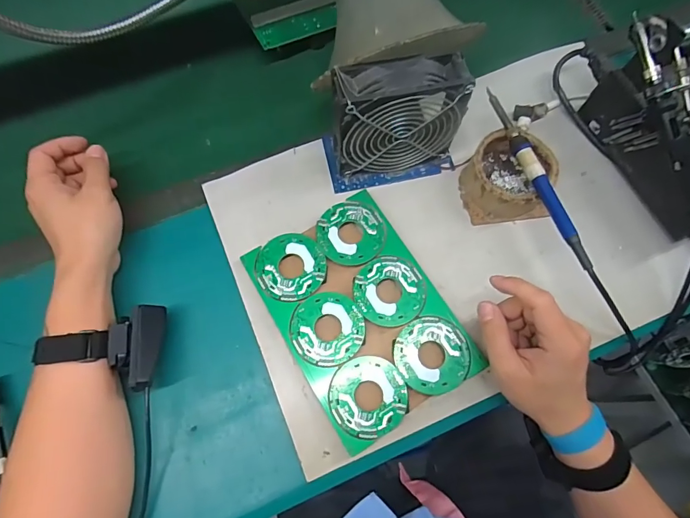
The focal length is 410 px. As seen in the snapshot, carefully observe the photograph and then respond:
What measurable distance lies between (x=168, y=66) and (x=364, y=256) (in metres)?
0.35

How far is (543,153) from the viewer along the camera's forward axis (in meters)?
0.42

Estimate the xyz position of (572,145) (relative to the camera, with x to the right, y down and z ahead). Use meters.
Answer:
(0.257, -0.128, 0.469)

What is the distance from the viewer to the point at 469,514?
56.1 centimetres

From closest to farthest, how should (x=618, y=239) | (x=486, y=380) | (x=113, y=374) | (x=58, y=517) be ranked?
(x=58, y=517) → (x=113, y=374) → (x=486, y=380) → (x=618, y=239)

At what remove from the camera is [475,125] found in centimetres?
46.1

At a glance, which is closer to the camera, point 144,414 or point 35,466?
point 35,466

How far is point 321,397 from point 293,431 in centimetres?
3.9

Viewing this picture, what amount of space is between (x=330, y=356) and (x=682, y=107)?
39.2 centimetres

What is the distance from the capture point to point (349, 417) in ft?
1.21

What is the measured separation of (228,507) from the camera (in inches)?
13.95

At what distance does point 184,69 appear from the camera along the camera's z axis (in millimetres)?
515

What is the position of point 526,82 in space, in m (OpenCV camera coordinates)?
(0.213, -0.207, 0.487)

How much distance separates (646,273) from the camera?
16.59 inches

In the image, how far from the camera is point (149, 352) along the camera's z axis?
351 millimetres

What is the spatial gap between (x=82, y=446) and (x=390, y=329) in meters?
0.27

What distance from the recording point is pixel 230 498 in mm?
357

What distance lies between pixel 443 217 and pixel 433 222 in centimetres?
1.3

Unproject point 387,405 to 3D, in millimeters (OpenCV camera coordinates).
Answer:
(38, 131, 371)

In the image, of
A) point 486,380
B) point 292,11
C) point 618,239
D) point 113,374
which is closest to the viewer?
point 113,374

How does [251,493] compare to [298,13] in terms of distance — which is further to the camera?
[298,13]
